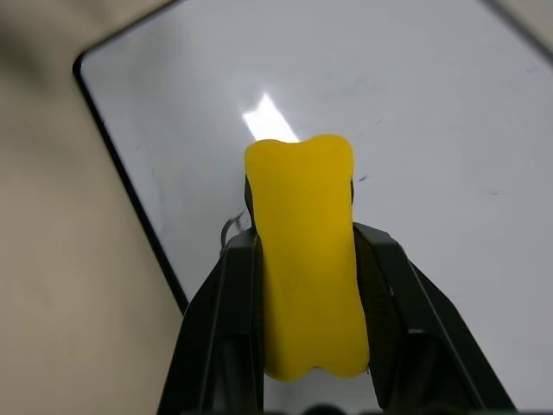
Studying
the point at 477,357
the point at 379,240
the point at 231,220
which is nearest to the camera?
the point at 477,357

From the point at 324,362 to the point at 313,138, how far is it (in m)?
0.060

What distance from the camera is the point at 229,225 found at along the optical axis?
138mm

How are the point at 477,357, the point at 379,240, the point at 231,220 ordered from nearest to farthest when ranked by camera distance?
the point at 477,357, the point at 379,240, the point at 231,220

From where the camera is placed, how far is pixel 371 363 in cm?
7.7

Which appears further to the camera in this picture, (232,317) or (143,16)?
(143,16)

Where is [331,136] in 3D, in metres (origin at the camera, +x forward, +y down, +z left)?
(0.098, -0.020, -0.017)

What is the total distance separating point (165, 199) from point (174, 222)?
0.038 feet

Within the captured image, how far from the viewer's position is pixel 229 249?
0.272 ft

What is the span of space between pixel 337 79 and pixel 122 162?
105mm

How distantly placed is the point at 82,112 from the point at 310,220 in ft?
0.435

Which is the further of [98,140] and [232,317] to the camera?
[98,140]

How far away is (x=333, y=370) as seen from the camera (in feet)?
0.262

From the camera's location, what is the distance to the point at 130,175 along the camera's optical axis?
0.151m

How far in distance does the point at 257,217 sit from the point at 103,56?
13.5 cm

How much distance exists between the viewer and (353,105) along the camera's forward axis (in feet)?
0.509

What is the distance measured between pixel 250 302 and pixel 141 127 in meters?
0.119

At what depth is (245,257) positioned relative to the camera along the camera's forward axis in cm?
7.8

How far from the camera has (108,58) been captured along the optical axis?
16.6cm

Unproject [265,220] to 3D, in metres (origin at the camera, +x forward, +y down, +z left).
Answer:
(0.089, 0.004, 0.002)

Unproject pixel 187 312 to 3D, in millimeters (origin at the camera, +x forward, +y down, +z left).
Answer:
(67, 21, 17)

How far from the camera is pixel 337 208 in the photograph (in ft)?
0.295

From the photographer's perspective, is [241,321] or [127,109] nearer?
[241,321]
